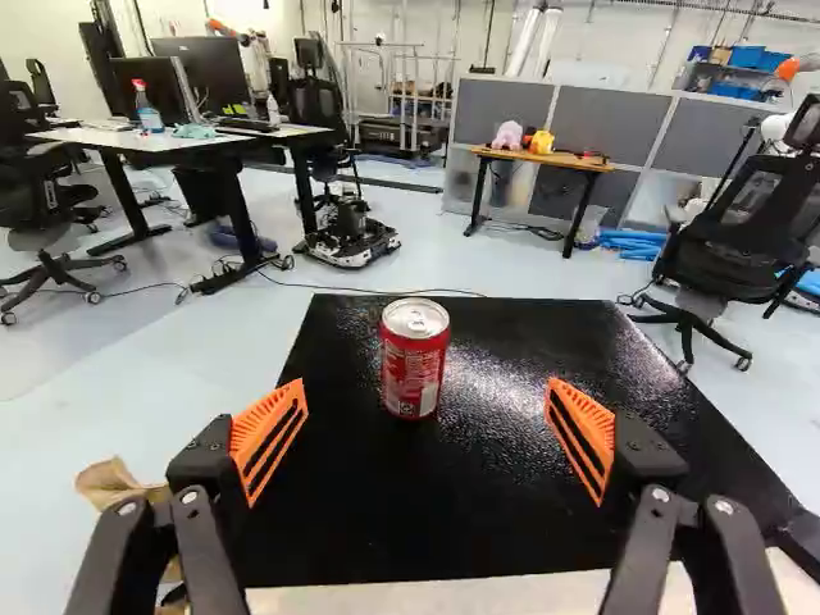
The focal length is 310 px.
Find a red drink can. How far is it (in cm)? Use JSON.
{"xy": [415, 360], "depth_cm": 25.5}
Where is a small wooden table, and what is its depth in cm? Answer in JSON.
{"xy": [543, 159], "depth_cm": 225.6}
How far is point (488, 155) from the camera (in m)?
2.335
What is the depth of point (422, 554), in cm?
21.0
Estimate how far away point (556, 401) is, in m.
0.164
